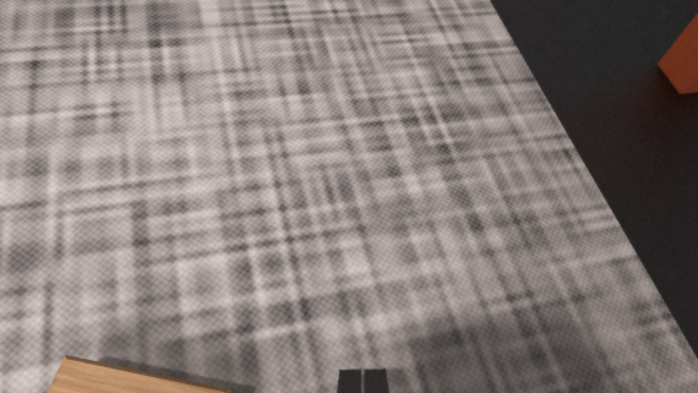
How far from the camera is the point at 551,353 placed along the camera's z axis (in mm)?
193

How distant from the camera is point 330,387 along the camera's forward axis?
17.7 centimetres

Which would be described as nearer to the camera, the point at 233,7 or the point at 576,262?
the point at 576,262

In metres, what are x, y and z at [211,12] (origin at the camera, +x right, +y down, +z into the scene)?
(-0.066, -0.089, 0.266)

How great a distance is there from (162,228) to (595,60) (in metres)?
1.54

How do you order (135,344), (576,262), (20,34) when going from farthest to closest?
(20,34), (576,262), (135,344)

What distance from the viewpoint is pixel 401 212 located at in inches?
8.56

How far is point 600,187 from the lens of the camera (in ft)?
4.08

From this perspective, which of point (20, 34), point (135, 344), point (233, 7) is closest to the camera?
point (135, 344)

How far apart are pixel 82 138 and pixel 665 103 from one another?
1550 millimetres

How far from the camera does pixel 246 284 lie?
7.59 inches

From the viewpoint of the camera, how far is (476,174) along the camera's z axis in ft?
0.76

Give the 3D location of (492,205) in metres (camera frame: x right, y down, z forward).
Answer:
(0.059, 0.004, 0.225)

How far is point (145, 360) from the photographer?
0.574 ft

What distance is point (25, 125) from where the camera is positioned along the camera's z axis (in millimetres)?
217

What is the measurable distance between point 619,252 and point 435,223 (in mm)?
76

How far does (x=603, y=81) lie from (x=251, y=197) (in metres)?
1.46

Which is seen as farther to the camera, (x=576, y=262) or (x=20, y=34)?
(x=20, y=34)

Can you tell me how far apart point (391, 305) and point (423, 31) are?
0.15m

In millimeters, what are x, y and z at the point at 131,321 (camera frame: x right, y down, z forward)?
(-71, 41, 181)

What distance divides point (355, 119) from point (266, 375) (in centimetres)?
11.5

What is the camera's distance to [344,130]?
0.777 feet
